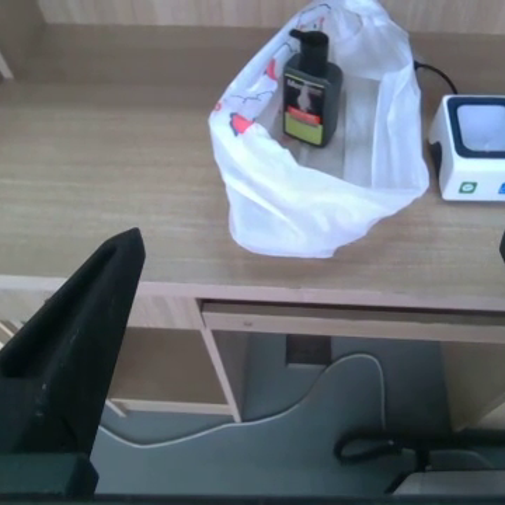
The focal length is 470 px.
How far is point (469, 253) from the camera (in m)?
0.508
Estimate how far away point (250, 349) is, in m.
1.204
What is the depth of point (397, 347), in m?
1.214
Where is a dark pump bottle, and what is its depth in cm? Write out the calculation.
Location: (313, 76)
Edge pixels: (312, 31), (312, 143)
Apparent span = 143 − 31 = 112 px
True span ≈ 13.1 cm
Depth = focal length × true span ÷ apparent span = 470 × 13.1 ÷ 112 = 55.0 cm
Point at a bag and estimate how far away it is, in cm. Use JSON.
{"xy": [310, 198], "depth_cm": 44.2}
